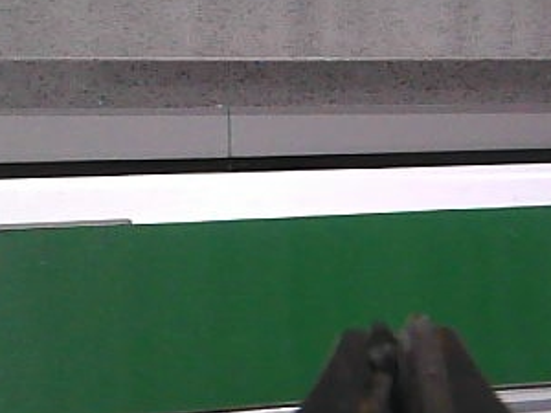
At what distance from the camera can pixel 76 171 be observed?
2.329 ft

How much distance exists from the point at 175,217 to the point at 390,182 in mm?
165

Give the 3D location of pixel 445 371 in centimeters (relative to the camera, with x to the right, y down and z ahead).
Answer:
(1.9, 1.9, 10.2)

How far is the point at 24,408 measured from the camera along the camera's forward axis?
1.323ft

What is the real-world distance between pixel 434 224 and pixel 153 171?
0.27 m

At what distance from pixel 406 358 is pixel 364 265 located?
1.232 ft

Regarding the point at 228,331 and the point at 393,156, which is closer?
the point at 228,331

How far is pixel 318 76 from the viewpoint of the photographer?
2.177 feet

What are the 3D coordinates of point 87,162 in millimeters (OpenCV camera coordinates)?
(-141, -34, 709)

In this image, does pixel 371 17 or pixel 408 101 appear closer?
pixel 408 101

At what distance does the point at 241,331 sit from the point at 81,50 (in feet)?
0.99

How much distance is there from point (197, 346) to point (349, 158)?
1.034ft

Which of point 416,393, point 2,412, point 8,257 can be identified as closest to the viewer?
point 416,393

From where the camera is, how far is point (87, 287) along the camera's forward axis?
47.6 cm

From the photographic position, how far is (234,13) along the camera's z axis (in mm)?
732

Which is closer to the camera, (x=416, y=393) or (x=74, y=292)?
(x=416, y=393)

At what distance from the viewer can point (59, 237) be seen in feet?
1.69

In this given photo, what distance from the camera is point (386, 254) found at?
49.3cm

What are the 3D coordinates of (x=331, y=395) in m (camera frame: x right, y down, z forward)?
(0.006, 0.021, 0.099)

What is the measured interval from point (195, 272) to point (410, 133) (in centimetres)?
28.1

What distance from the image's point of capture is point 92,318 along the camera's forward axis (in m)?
0.46

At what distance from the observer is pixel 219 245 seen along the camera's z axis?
0.51 meters

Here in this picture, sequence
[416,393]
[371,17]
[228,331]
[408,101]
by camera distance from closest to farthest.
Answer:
[416,393], [228,331], [408,101], [371,17]
